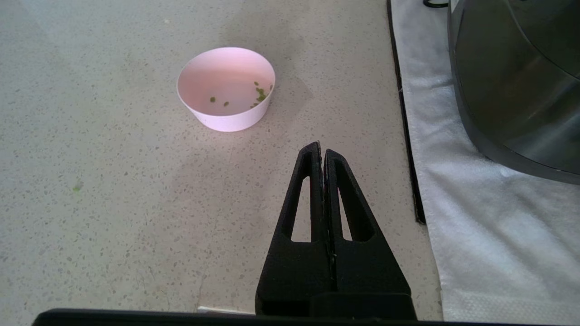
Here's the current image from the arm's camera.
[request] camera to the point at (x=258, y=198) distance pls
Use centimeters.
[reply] The camera is 32.7cm from the point at (x=258, y=198).
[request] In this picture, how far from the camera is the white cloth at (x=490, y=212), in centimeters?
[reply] Looks like 31.2cm.
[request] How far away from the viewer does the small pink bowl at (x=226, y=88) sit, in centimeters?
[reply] I'd estimate 40.6cm.
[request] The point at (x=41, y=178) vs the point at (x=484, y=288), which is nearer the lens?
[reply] The point at (x=484, y=288) is nearer the lens.
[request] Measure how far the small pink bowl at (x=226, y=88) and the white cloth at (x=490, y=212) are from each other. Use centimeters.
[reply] That's roughly 35.2cm.
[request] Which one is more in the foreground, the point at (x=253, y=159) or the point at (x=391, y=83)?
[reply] I'd say the point at (x=253, y=159).
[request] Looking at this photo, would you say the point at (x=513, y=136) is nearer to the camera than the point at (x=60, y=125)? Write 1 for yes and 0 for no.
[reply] 1
